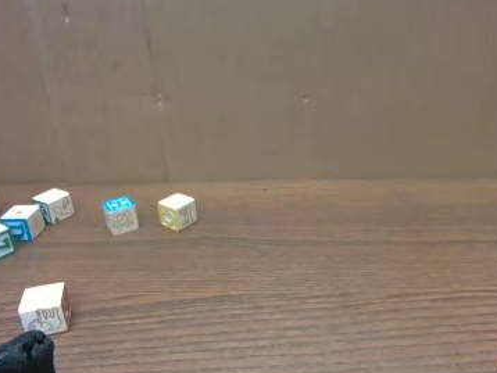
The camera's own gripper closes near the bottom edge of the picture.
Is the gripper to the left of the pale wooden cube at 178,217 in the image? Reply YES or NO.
NO
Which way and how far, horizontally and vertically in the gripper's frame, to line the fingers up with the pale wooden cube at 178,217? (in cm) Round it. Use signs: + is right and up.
(-13, -16)
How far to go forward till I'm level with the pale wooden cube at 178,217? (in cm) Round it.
38
